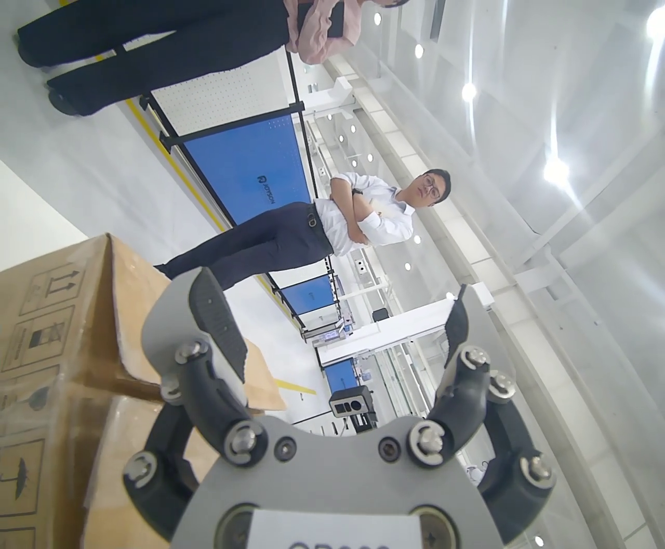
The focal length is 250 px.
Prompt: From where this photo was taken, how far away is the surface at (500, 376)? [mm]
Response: 76 mm.

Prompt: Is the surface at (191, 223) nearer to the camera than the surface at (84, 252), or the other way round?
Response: The surface at (84, 252).

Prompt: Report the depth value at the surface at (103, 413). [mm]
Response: 132 mm.

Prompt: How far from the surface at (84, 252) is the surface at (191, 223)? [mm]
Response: 2232 mm.

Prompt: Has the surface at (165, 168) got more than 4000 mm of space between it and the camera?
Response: Nope.

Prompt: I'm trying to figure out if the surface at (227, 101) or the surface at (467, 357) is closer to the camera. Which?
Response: The surface at (467, 357).

